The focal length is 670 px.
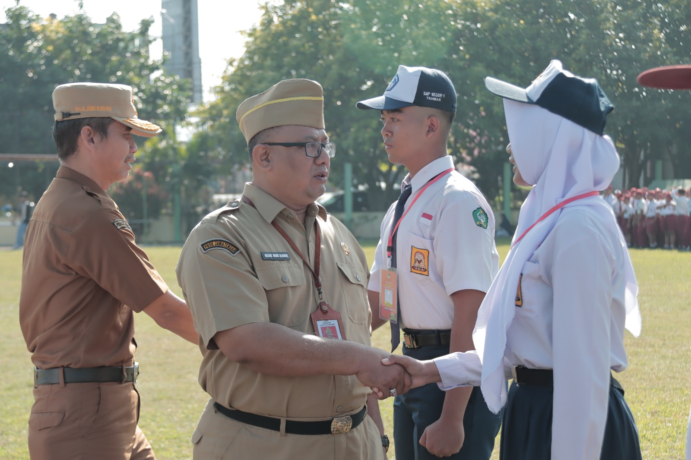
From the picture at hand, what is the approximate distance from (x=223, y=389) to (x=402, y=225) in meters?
1.27

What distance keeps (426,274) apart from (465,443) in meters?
0.78

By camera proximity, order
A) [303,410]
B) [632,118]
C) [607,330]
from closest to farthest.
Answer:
[607,330] → [303,410] → [632,118]

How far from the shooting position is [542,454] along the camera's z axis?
2.20 meters

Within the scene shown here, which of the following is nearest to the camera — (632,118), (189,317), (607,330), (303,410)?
(607,330)

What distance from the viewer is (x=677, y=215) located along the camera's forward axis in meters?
20.5

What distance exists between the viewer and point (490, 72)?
91.7 feet

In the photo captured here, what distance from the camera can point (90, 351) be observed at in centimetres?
280

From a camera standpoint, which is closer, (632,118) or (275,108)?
(275,108)

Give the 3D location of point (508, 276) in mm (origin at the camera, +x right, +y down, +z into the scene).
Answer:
(531, 152, 2174)

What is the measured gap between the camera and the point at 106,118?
3.04 meters

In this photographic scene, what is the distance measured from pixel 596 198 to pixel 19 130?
129 ft

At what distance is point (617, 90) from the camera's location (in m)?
21.9

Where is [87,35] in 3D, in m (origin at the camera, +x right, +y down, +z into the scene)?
(-15.10, -11.39, 39.06)

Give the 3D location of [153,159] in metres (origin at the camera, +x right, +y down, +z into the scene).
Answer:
(-9.21, -3.36, 32.00)

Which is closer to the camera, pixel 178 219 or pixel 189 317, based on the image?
pixel 189 317

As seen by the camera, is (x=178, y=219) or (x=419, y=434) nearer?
(x=419, y=434)

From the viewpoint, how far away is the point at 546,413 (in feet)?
7.22

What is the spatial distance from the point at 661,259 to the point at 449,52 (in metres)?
15.4

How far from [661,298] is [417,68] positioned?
28.0ft

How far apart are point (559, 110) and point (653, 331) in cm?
705

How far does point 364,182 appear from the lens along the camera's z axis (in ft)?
107

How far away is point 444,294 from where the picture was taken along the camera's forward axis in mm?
3105
